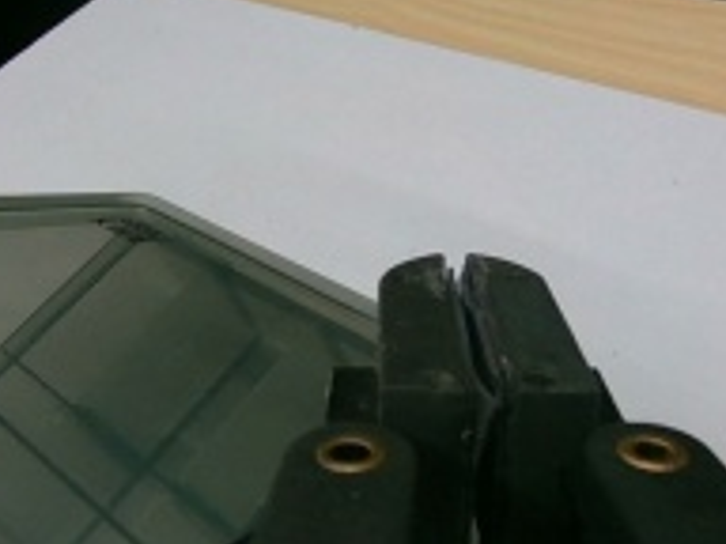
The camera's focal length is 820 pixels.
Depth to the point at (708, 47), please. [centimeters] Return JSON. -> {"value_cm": 37.0}
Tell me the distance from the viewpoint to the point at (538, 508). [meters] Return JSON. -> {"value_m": 0.077}
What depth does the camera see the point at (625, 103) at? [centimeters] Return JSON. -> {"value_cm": 33.2}
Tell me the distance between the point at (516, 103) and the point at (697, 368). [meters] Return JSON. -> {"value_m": 0.148}
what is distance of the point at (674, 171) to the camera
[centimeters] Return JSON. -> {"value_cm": 30.1}
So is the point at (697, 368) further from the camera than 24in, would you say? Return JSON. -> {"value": false}
